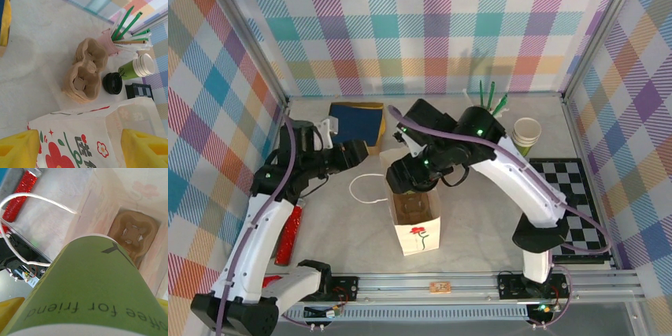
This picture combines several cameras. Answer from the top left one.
how much to move the arm left or right and up or down so it lines up with the bag at (84, 140)

right 6 mm, down 68 mm

the depth at the bag at (84, 140)?

approximately 173 mm

